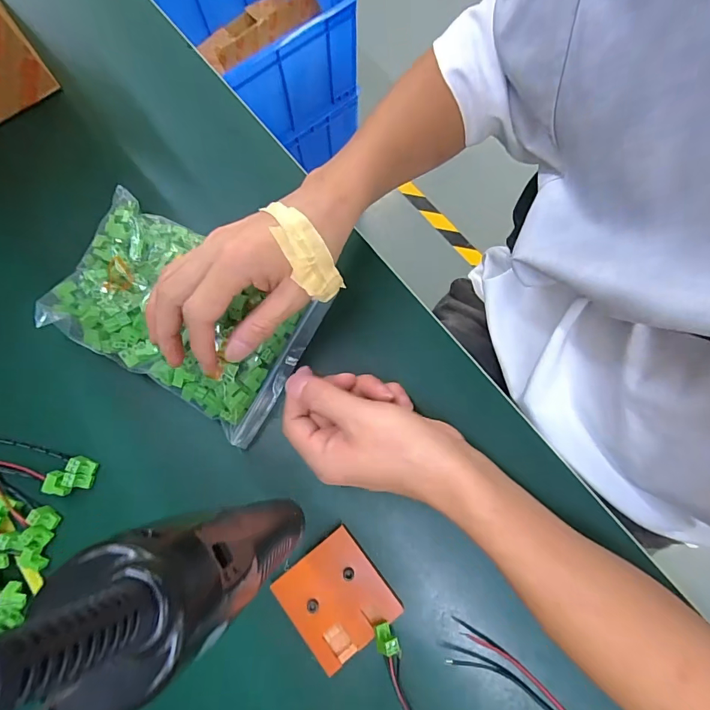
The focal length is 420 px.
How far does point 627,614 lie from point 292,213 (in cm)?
31.8

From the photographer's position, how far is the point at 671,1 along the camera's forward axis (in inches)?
7.63

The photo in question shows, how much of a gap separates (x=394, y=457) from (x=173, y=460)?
19.9 cm

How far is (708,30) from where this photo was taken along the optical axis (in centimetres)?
18.4

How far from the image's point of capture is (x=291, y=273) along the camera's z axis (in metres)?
0.272

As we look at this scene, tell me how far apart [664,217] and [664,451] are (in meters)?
0.173

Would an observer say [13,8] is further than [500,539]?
Yes

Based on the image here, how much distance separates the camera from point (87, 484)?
348 millimetres

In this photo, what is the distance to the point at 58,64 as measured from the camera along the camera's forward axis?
464 mm

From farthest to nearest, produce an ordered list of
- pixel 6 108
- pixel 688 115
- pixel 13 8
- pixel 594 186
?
pixel 13 8 → pixel 6 108 → pixel 594 186 → pixel 688 115

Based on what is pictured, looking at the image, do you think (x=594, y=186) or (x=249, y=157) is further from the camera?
(x=249, y=157)

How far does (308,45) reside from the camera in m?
0.874

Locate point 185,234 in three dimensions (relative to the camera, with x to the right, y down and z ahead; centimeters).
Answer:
(-15.3, -10.8, 37.8)

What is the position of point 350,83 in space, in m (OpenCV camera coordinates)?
(-0.011, -0.666, 1.025)

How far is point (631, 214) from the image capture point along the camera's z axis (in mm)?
244

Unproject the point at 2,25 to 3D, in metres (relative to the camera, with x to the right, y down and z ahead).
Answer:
(-0.325, -0.303, 0.385)

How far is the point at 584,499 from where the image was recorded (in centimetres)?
33.8

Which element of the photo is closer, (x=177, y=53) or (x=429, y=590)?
(x=429, y=590)

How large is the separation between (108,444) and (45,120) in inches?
14.39

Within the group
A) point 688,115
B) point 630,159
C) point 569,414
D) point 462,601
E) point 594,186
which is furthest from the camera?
point 569,414

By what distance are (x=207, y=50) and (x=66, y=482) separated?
1054mm

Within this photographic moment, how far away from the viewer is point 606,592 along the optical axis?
25.1cm

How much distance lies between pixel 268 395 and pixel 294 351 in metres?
0.044
